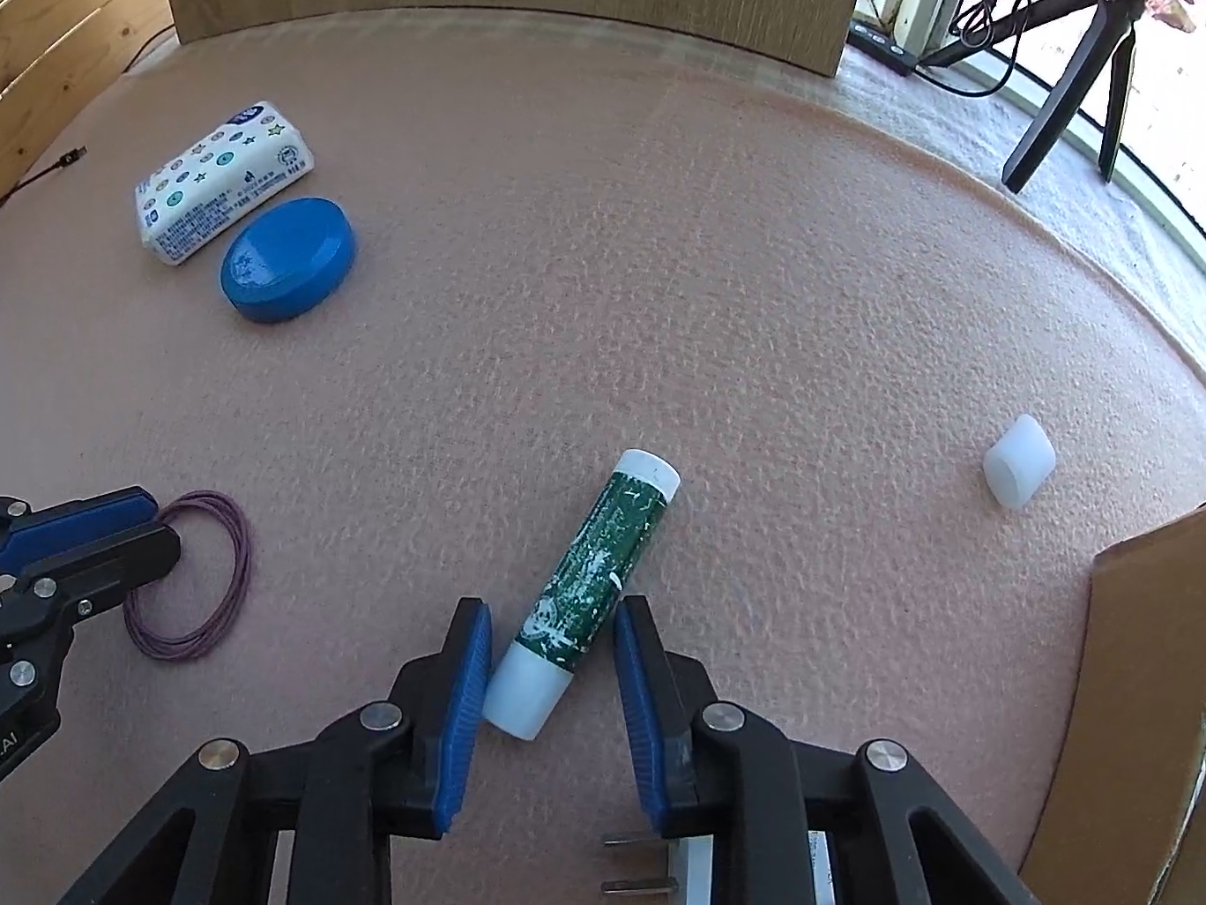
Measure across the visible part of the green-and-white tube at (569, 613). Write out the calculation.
True size ≈ 7.2 cm
Edges: (500, 730), (662, 458)
Apparent size = √((662 − 500)² + (730 − 458)²) = 317 px
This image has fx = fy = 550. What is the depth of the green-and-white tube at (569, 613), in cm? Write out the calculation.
Depth = focal length × true size ÷ apparent size = 550 × 7.2 ÷ 317 = 12.5 cm
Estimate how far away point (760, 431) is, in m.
0.141
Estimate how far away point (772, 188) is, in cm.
17.2
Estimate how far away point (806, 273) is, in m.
0.158
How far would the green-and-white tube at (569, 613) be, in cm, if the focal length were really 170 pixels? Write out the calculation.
Depth = focal length × true size ÷ apparent size = 170 × 7.2 ÷ 317 = 3.9 cm
